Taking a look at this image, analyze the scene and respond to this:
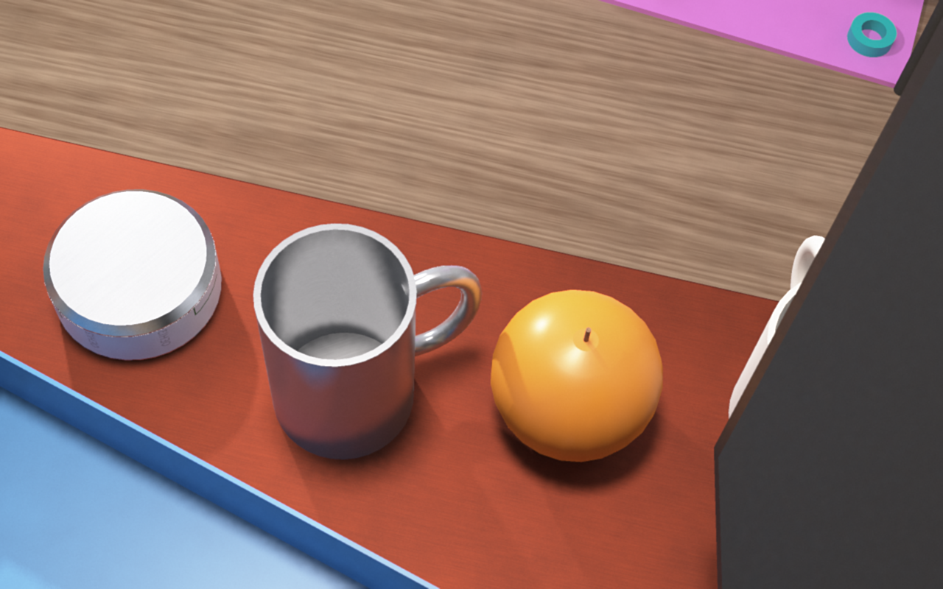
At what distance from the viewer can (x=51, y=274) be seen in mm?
682

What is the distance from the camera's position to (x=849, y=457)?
0.389m

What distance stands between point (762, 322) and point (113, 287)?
0.333 meters

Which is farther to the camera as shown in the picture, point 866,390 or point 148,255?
point 148,255

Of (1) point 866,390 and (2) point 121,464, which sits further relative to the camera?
(2) point 121,464

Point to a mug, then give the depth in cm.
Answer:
[344,317], 69.4 cm

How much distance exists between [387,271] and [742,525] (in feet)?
0.681

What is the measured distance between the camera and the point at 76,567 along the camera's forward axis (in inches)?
25.39

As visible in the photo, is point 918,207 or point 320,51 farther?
point 320,51

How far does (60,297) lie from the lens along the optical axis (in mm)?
676

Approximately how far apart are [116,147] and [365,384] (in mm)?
1111

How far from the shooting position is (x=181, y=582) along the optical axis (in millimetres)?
644

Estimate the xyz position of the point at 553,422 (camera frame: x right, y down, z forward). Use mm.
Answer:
(38, 59, 633)

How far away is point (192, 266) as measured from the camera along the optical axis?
68.8cm

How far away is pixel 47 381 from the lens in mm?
635

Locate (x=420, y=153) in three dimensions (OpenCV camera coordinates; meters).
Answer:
(-0.061, -0.169, 1.651)

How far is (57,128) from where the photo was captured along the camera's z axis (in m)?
1.643

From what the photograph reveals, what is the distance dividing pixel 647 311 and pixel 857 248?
0.333 m
